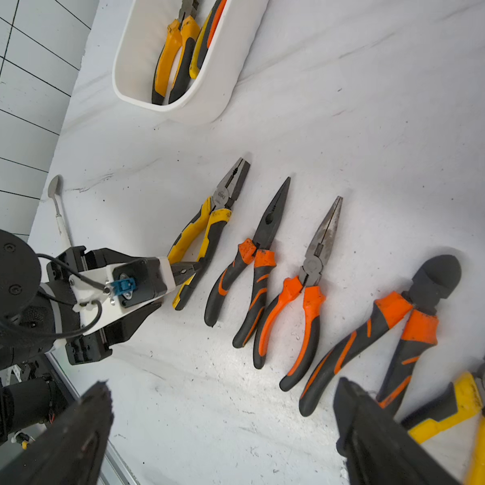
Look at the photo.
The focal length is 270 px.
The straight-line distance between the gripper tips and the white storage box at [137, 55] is 40.3 centimetres.
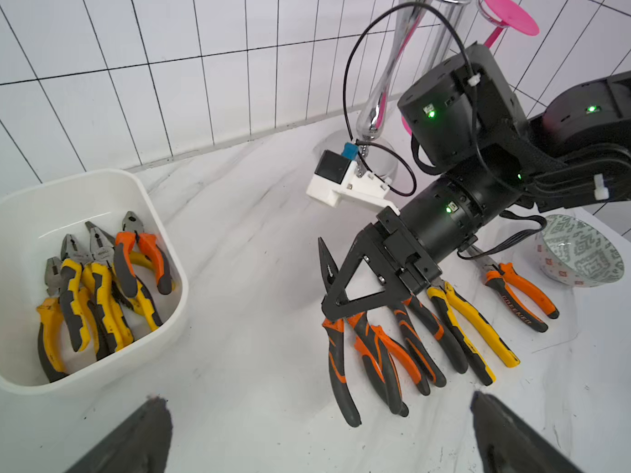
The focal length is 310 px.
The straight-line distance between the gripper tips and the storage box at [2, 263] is 41.9 centimetres.
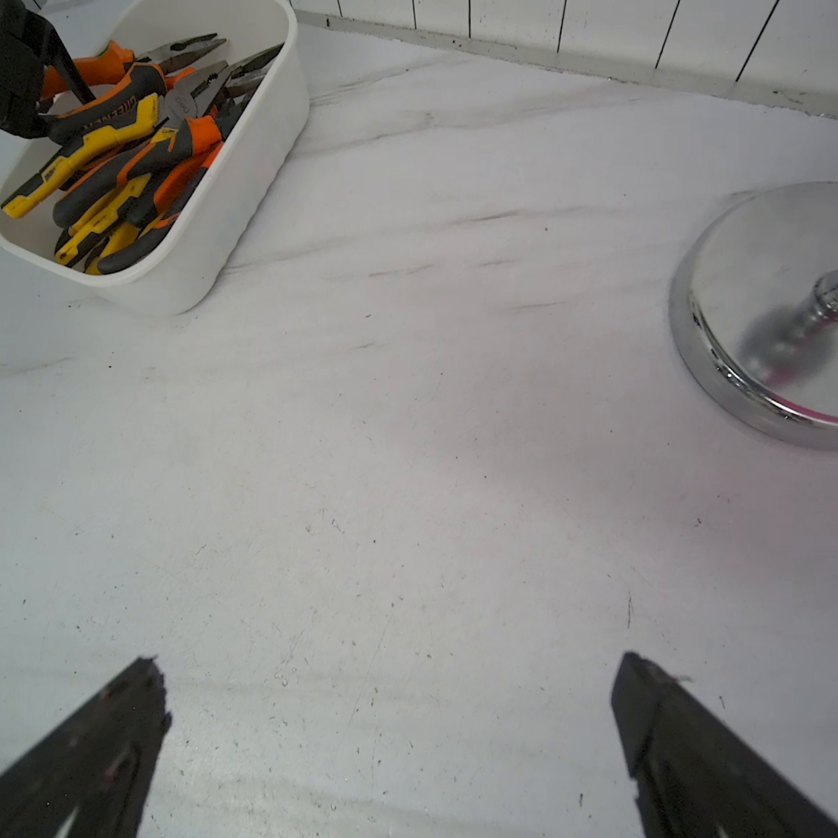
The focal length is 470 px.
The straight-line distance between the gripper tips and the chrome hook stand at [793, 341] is 28.4 centimetres.
